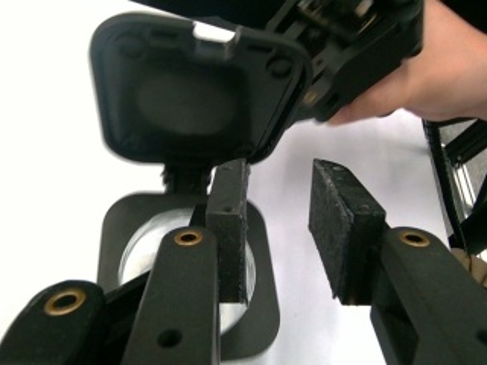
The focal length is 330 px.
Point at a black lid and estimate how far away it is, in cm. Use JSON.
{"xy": [198, 96], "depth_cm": 11.8}
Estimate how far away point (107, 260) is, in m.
0.133
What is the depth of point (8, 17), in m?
0.295
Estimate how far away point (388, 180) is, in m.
0.306
